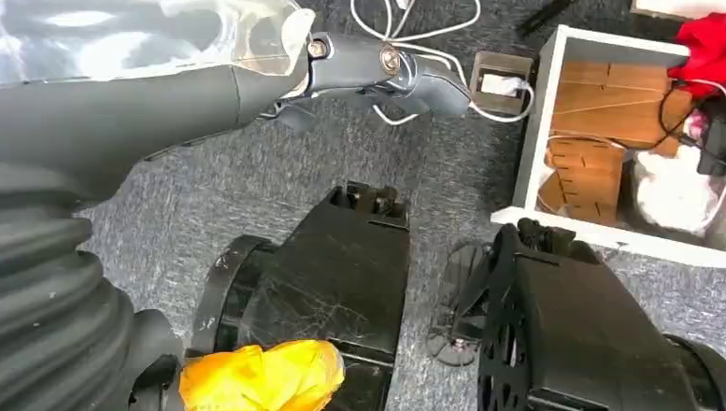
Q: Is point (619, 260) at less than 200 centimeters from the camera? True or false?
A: true
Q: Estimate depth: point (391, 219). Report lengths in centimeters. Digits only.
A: 34.6
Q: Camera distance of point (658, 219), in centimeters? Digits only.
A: 59.0
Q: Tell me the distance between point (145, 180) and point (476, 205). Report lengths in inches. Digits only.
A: 25.3
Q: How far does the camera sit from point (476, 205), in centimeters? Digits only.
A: 72.6
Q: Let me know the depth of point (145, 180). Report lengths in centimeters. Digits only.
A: 79.6
